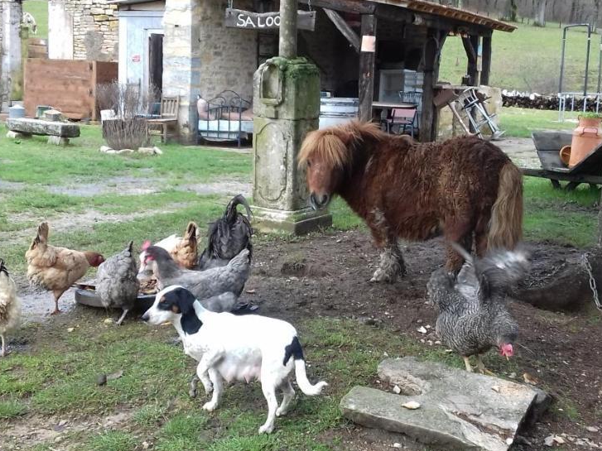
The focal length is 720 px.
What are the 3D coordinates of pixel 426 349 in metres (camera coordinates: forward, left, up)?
(4.95, -0.86, -0.86)

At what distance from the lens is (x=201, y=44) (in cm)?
1756

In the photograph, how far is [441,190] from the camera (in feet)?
19.0

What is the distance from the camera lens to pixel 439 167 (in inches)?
231

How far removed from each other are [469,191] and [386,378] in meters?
1.94

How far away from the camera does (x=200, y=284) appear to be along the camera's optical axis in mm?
5009

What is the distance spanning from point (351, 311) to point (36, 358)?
7.64 ft

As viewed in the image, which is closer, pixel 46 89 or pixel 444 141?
pixel 444 141

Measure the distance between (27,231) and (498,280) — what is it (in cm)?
567

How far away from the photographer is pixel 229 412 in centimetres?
401

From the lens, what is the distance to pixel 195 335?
3914mm

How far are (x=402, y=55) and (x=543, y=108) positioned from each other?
13300mm

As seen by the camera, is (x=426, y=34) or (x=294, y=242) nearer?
(x=294, y=242)

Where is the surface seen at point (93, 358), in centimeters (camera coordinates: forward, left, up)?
(477, 136, -87)

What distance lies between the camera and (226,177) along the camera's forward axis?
41.3ft

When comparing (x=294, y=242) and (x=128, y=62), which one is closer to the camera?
(x=294, y=242)

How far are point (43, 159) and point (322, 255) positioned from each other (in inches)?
325

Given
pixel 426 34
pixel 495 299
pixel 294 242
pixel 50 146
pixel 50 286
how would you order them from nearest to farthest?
pixel 495 299 → pixel 50 286 → pixel 294 242 → pixel 50 146 → pixel 426 34

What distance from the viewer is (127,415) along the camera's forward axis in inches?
159

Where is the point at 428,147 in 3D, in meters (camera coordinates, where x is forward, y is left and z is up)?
(6.08, -1.08, 0.66)

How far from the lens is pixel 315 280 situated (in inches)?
255

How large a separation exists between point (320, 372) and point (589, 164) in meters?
6.72

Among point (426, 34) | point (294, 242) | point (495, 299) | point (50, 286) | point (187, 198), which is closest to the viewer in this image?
point (495, 299)
